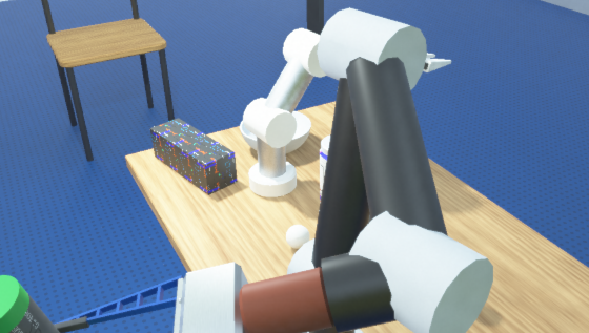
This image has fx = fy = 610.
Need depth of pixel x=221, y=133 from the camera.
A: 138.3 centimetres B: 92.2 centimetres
A
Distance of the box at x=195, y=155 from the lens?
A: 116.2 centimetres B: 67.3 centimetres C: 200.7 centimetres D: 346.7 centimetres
A
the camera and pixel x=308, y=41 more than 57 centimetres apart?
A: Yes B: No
A
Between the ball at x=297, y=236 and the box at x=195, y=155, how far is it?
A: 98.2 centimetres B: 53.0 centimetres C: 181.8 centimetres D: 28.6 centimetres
D
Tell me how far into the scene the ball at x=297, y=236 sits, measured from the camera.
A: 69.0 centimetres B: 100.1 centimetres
B
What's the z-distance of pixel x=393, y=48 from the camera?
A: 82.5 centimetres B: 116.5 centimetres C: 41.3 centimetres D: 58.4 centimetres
D
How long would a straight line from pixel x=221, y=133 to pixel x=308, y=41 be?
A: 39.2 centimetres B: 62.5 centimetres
A
